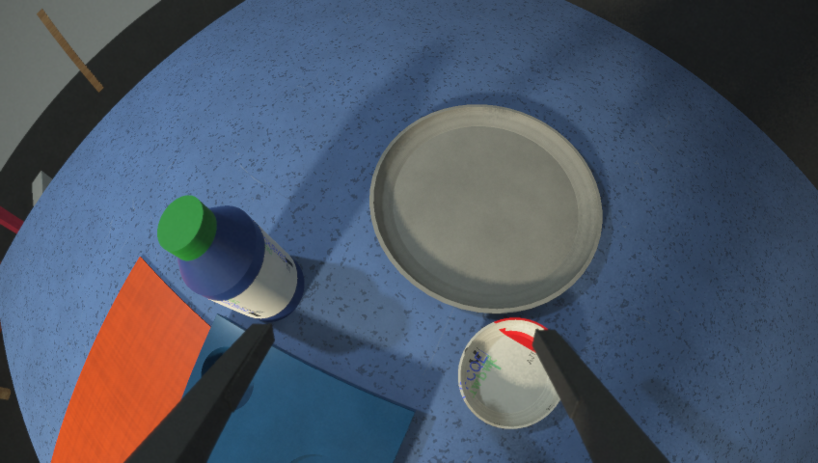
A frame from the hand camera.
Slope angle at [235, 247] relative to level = 58°
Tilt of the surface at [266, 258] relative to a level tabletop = 90°
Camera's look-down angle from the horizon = 66°
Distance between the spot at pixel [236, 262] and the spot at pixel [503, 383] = 176 millimetres
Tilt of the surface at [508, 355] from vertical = 90°
